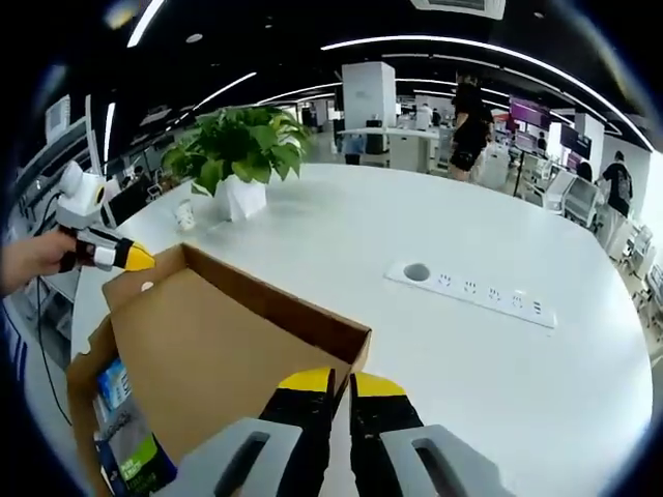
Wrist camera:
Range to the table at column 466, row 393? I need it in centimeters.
Maybe 16.9 cm.
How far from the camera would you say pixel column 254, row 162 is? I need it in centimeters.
That's 40.6 cm.
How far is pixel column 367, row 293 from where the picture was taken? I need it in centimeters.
It's about 29.6 cm away.
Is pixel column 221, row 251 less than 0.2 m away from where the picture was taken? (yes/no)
no
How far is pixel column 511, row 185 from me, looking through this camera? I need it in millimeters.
Around 2258 mm.
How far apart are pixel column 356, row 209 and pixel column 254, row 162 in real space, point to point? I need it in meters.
About 0.263 m.
